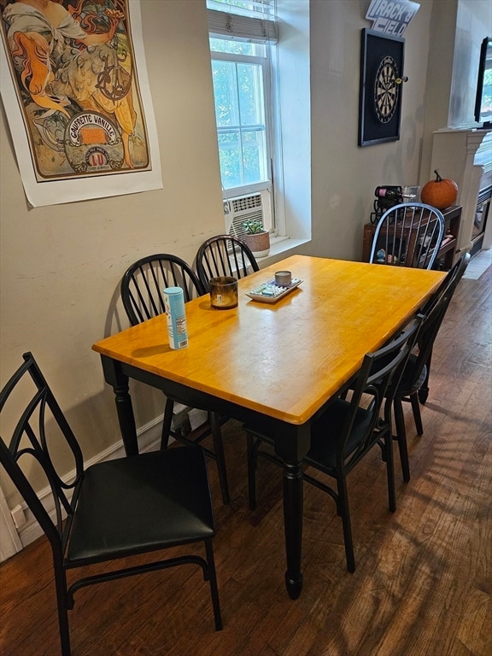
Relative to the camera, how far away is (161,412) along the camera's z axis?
213 cm

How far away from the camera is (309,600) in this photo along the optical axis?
1.38 m

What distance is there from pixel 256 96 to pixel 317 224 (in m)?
0.88

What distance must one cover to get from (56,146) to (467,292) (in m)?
3.48

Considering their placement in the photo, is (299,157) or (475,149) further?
(475,149)

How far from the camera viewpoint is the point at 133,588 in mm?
1464

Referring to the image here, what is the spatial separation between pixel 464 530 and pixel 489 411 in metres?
0.84

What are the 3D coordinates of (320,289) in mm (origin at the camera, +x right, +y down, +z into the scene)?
(316, -165, 1860)

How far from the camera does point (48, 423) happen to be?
1667mm

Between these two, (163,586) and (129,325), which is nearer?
(163,586)

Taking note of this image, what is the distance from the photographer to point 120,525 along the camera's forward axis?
3.85ft

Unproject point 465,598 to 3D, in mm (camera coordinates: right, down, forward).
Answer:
(682, 838, 1362)

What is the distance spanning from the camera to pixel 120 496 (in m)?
1.26

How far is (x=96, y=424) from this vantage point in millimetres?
1842

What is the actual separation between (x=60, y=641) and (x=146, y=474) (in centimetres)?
55

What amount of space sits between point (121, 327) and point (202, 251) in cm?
53

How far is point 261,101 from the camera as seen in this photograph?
8.84 feet

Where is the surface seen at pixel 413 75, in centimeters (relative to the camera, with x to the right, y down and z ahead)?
(147, -221, 384)

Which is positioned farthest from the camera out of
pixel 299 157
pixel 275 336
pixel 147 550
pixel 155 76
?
pixel 299 157

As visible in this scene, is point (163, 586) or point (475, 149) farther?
point (475, 149)

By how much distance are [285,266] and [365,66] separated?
1.88 m

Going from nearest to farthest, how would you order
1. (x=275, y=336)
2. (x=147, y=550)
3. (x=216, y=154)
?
(x=147, y=550) < (x=275, y=336) < (x=216, y=154)

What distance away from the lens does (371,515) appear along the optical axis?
5.49 ft
